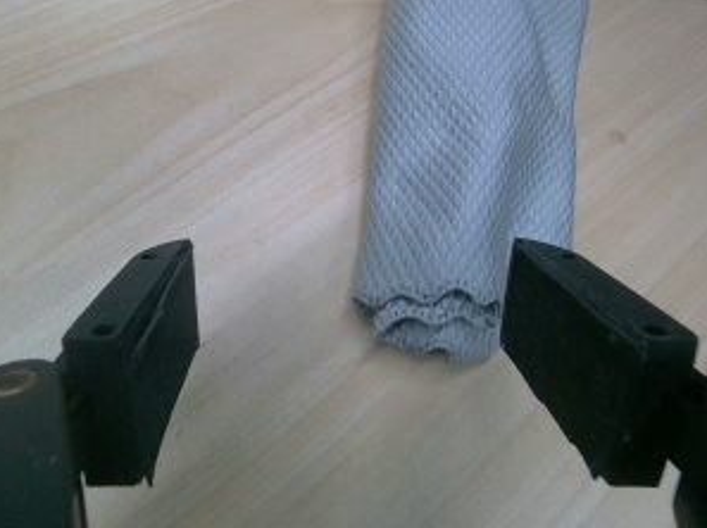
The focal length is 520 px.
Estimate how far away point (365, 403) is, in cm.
13.8
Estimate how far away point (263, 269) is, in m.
0.147
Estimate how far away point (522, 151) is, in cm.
15.8
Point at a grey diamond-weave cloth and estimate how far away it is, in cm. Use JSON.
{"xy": [472, 179], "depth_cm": 14.8}
